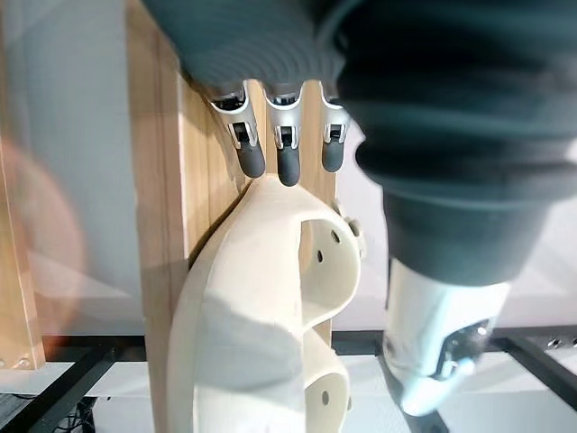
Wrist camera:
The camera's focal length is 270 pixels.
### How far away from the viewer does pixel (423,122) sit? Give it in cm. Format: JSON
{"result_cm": 4.4}

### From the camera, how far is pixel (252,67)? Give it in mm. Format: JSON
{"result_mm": 65}

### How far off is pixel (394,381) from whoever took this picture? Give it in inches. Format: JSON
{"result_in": 3.4}

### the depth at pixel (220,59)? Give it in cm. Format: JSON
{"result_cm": 6.3}

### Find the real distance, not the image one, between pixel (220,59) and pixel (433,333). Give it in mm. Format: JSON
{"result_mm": 85}

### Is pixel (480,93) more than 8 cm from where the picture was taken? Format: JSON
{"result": false}

